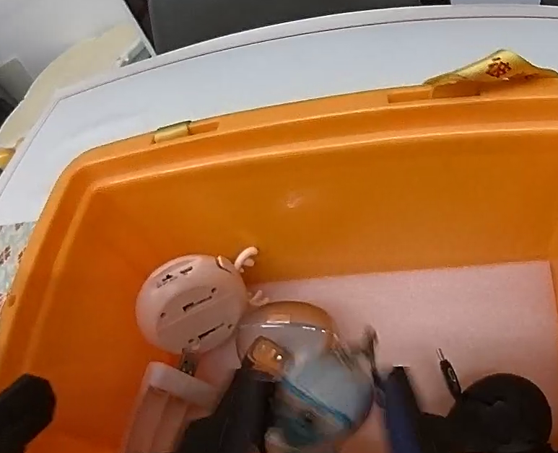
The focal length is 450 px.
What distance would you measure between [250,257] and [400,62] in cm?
28.2

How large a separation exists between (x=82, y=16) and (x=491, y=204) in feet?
5.816

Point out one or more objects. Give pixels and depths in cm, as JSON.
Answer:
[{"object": "little masked figure keychain", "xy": [312, 425], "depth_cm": 9.7}]

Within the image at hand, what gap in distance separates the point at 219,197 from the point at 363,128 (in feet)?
0.282

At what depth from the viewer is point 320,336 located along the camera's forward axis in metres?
0.242

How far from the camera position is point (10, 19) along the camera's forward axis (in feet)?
4.944

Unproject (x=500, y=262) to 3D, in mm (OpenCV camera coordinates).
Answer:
(135, 20, 248)

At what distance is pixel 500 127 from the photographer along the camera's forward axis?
0.169 meters

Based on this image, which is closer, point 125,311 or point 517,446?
point 517,446

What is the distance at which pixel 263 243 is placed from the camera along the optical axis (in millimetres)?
264

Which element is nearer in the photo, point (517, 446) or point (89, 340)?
point (517, 446)

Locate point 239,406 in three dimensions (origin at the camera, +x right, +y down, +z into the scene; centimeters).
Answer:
(-0.9, 4.0, 9.3)

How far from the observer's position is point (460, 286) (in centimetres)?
25.4

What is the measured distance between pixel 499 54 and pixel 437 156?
5.6 centimetres

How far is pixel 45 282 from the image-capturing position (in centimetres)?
20.8

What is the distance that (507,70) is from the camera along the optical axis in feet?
0.482

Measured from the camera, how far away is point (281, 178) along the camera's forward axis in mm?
216
